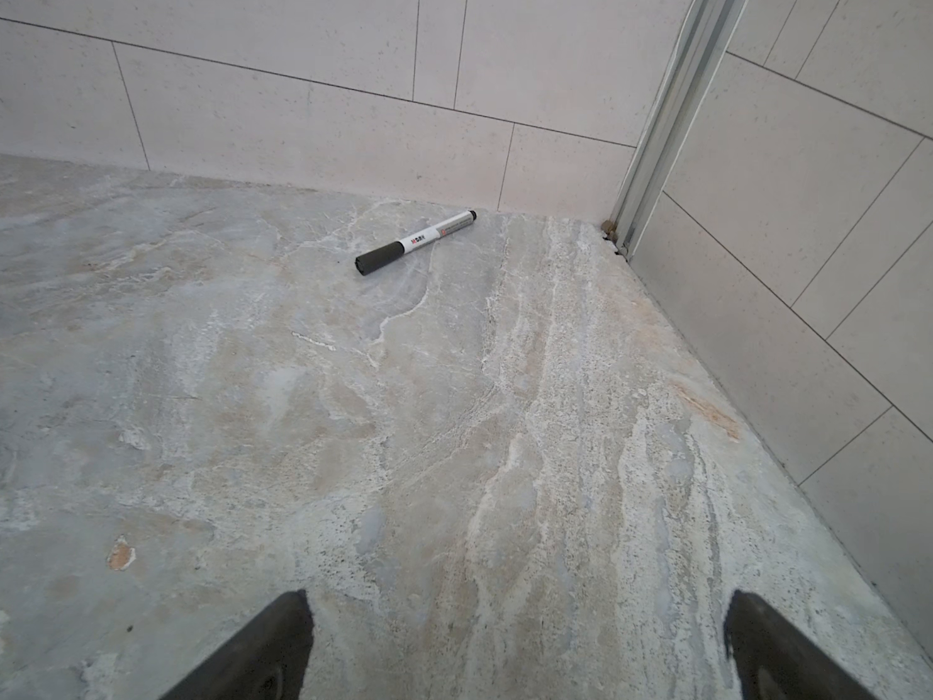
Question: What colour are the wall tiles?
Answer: Pale beige or off-white

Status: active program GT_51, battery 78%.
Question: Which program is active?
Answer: The active program is GT_51.

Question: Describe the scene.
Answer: A marker pen lies on a stone-patterned surface in grey and beige, near a corner between two tiled walls. A metal strip runs up the wall near the corner. Two dark gripper fingers show at the bottom edge of the photo.

Question: How far is the black-and-white marker pen seen at <414, 242> from my fingertips in mm?
Answer: Approximately 300mm.

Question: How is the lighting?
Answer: The lighting is soft and fairly dim, with no harsh shadows.

